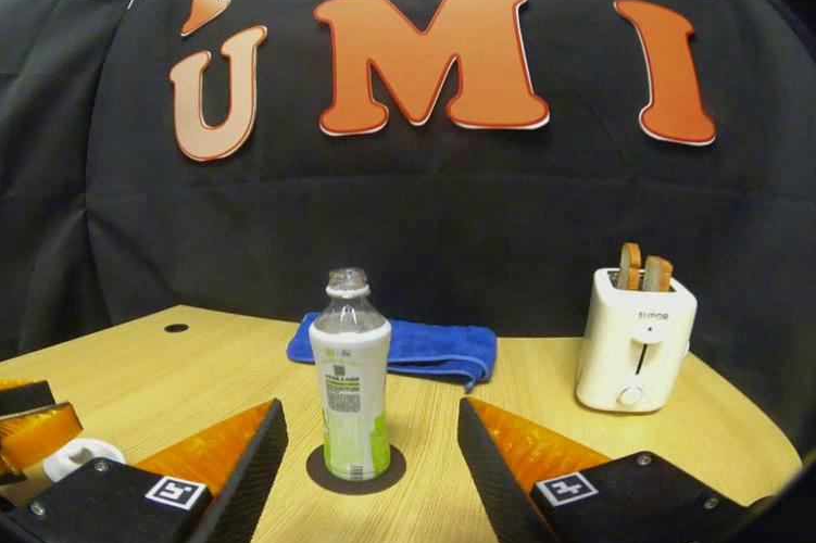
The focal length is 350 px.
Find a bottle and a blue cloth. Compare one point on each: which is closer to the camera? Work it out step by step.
Bottle: pixel (351, 330), depth ≈ 21.4 cm
Blue cloth: pixel (434, 350), depth ≈ 44.5 cm
Compare the depths: 21.4 < 44.5
Answer: bottle
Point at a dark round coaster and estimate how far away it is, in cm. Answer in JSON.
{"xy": [351, 488], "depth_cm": 22.8}
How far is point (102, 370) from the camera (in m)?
0.394
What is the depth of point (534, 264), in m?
0.463
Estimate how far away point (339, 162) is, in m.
0.522
